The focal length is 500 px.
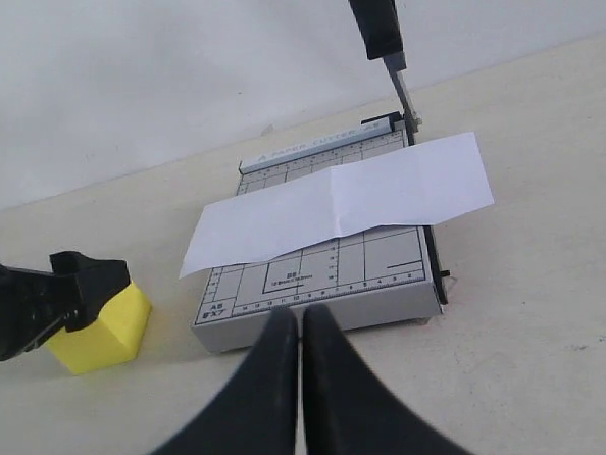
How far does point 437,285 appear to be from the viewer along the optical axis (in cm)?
32.5

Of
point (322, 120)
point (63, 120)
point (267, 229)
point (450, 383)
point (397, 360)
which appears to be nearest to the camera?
point (450, 383)

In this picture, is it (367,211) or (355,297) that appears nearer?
(355,297)

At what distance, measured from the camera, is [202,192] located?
614mm

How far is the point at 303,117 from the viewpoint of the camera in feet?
2.142

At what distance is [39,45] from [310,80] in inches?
13.54

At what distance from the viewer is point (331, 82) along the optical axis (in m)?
0.617

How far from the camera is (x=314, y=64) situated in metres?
0.604

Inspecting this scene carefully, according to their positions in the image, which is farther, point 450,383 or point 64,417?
point 64,417

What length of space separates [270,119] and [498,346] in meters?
0.440

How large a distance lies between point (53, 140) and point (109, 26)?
21.1 cm

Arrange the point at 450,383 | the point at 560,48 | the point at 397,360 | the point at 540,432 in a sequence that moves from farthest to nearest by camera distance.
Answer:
the point at 560,48 > the point at 397,360 > the point at 450,383 > the point at 540,432

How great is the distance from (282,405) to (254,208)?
15.23 inches

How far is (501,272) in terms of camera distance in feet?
1.153

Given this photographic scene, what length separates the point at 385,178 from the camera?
0.423 metres

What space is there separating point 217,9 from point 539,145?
37.7 centimetres

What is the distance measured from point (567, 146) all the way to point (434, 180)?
0.414 feet

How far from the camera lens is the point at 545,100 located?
0.488 m

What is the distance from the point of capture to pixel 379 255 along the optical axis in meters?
0.353

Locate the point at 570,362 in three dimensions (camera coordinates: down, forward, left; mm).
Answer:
(75, 287, -149)

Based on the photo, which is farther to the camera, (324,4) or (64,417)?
(324,4)

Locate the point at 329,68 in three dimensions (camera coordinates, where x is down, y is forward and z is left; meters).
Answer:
(-0.193, 0.605, -0.032)

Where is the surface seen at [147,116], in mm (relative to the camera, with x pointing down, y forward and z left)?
(-151, 679, 211)
